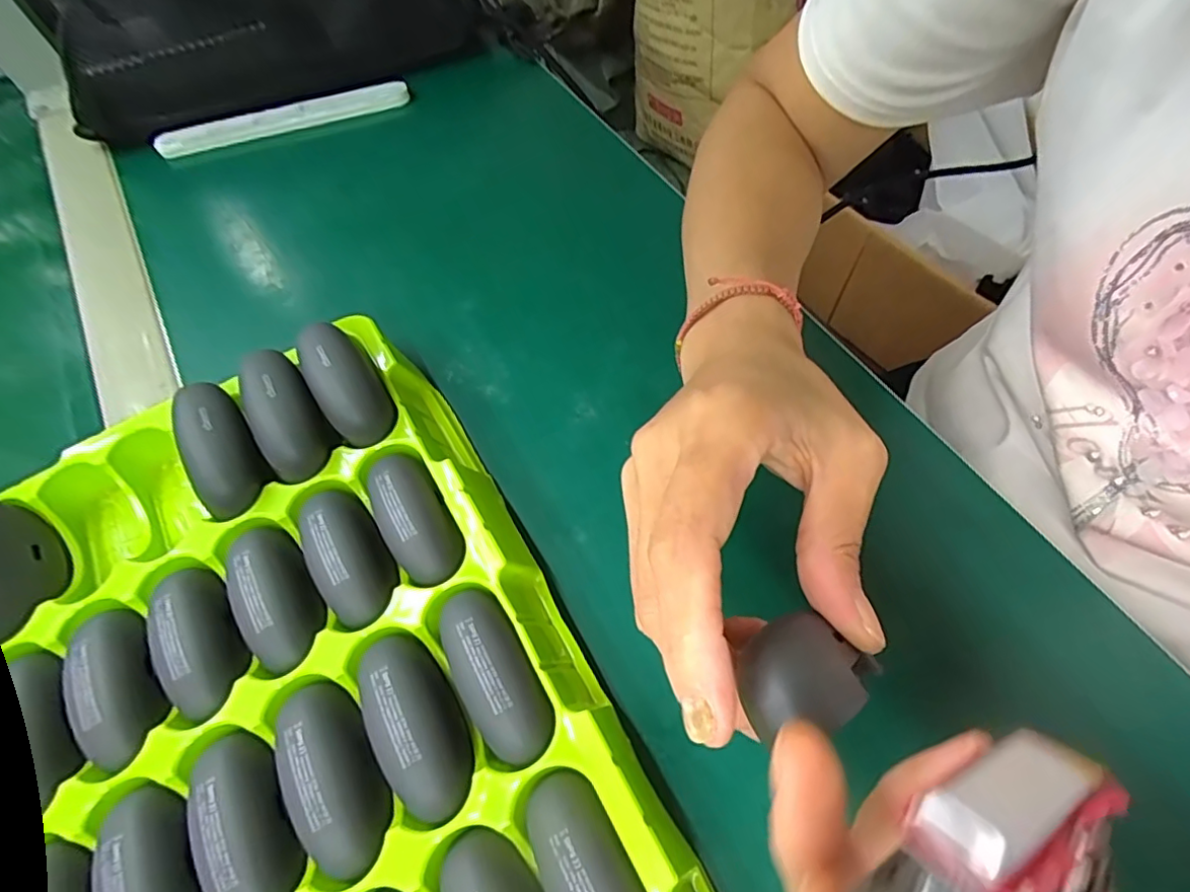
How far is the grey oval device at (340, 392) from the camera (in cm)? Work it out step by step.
Opposite edges: (311, 325), (378, 442)
Real span: about 5.9 cm
Span in pixels = sqrt((378 - 311)^2 + (442 - 325)^2) = 135 px
Focal length: about 590 px
Depth = focal length * real span / span in pixels = 590 * 5.9 / 135 = 25.8 cm
